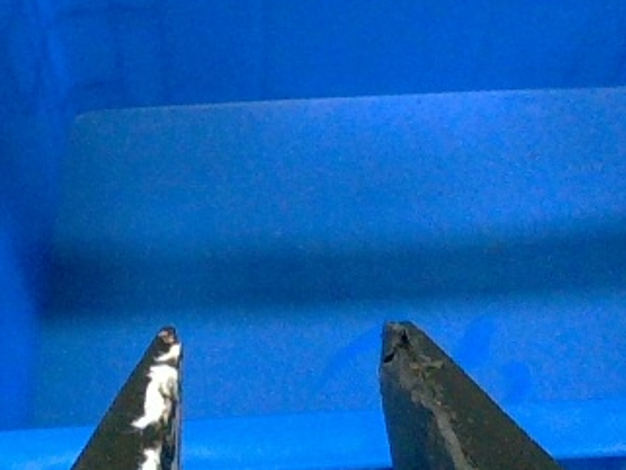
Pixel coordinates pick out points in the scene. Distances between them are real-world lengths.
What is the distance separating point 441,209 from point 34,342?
23.4cm

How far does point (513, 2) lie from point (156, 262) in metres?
0.255

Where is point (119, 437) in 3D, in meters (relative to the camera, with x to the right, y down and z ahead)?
(-0.019, 0.020, 0.077)

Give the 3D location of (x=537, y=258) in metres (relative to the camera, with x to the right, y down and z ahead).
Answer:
(0.119, 0.012, 0.446)

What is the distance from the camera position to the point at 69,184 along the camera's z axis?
1.473ft

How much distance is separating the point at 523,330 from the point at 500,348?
0.017 meters

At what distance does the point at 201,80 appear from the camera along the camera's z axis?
1.564 feet

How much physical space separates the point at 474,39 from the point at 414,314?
178mm

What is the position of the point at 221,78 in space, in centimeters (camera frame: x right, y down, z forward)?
(-5.6, -9.6, 47.9)

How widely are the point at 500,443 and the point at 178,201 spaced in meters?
0.383

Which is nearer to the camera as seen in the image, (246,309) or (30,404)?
(30,404)

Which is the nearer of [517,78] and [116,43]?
[116,43]

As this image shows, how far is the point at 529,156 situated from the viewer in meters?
0.490

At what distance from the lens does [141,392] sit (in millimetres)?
83

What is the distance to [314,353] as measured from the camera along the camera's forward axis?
0.400m

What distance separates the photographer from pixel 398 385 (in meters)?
0.097

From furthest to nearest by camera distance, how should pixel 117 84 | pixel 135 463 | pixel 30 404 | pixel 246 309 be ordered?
1. pixel 117 84
2. pixel 246 309
3. pixel 30 404
4. pixel 135 463

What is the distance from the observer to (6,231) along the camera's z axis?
1.094 ft

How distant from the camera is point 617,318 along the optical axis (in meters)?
0.425

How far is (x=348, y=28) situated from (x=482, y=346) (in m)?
0.195

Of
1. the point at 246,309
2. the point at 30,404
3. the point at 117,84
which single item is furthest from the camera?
the point at 117,84

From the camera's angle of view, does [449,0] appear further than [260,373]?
Yes

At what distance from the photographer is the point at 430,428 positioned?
8.7 cm
